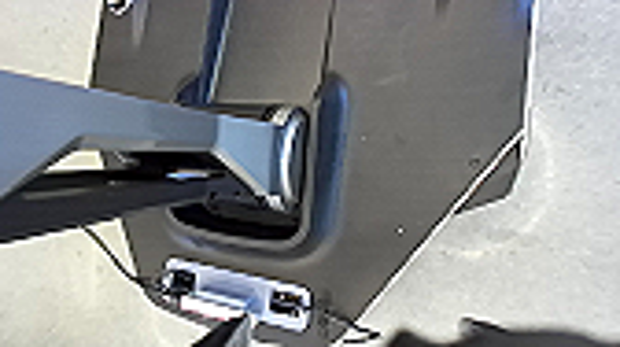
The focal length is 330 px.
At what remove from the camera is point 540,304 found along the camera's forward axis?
1.976 ft

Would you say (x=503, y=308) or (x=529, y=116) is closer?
(x=529, y=116)

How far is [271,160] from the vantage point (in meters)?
0.344

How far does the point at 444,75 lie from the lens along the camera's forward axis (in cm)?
37.8

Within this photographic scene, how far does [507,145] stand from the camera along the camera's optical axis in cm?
35.2

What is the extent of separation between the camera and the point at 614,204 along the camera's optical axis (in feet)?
1.840

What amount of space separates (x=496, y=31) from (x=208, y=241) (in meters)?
0.439

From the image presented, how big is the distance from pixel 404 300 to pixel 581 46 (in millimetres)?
558

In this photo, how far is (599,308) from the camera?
57.4 centimetres

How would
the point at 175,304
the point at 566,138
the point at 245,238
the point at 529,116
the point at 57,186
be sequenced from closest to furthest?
the point at 57,186
the point at 529,116
the point at 245,238
the point at 175,304
the point at 566,138

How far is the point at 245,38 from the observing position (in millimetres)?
508

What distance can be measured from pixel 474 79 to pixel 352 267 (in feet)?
0.827

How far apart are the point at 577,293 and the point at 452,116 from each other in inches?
18.37

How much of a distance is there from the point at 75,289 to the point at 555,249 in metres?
1.227

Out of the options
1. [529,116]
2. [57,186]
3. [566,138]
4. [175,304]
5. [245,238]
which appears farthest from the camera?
[566,138]

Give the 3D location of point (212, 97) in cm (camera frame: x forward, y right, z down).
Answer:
(50.9, -14.8, -11.6)

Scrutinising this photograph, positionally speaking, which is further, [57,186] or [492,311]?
[492,311]

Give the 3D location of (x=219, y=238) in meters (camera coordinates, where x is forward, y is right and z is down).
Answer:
(0.426, -0.114, 0.083)

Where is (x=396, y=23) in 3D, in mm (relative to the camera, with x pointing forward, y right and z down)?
(397, 104, -179)

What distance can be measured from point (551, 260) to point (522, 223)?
79 mm

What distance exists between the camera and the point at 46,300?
104.0 centimetres

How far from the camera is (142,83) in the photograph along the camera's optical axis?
1.714 ft

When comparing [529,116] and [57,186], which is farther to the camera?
[529,116]
